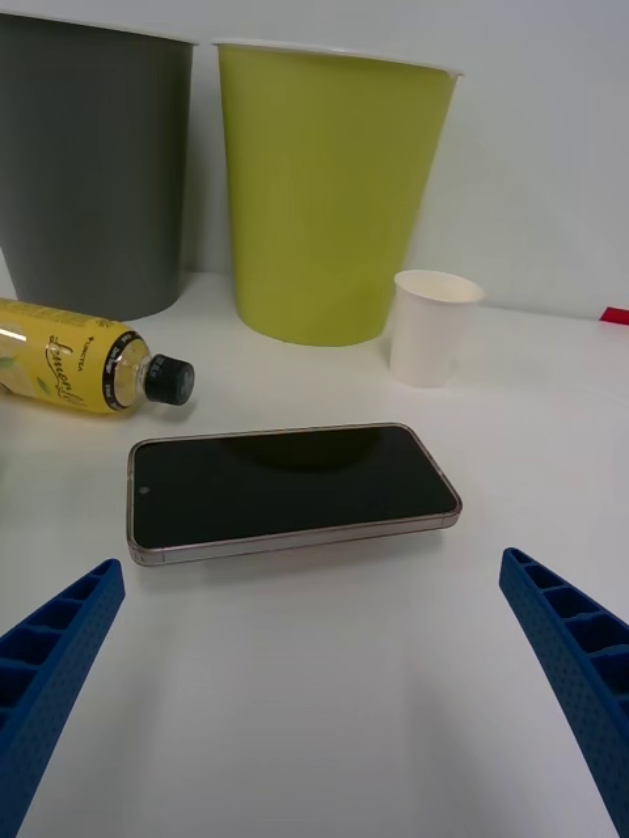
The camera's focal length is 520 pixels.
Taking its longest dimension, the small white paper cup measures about 9.8 cm.
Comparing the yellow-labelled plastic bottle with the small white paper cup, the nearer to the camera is the yellow-labelled plastic bottle.
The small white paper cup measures 5.7 cm across.
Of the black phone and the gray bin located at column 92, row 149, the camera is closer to the black phone.
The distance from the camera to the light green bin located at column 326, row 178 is 39.4 cm.
